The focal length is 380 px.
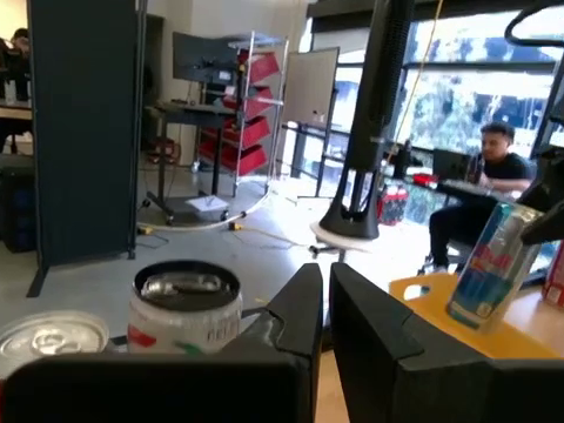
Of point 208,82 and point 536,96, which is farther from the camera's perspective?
point 536,96

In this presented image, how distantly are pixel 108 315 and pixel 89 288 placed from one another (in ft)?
1.02

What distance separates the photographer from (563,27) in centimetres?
315.2

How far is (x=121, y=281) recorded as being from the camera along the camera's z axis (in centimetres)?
221.5

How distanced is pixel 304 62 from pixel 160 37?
1892mm

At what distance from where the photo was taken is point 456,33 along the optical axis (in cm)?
389.2

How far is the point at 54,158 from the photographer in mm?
2018

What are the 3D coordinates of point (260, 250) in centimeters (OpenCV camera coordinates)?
(-17.4, 31.5, 303.7)

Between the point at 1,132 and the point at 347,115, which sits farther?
the point at 347,115

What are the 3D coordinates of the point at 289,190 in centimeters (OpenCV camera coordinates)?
(9.8, -26.3, 491.3)

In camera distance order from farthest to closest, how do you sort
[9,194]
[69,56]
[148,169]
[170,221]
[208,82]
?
[148,169], [170,221], [208,82], [9,194], [69,56]

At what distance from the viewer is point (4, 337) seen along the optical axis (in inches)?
7.39

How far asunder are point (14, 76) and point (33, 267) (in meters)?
1.17

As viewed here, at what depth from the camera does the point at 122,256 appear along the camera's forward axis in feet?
8.31

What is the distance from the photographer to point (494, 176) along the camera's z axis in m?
2.71

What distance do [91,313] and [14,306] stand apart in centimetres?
35.6

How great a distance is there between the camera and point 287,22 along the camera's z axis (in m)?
5.01

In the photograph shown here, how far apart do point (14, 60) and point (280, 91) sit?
2.89 meters

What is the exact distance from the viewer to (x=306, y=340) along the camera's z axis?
6.3 cm

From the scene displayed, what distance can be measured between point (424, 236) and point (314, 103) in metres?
1.87

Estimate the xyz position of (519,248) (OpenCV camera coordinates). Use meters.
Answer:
(0.231, 0.036, 0.366)

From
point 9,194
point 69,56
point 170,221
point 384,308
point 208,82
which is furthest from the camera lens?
point 170,221
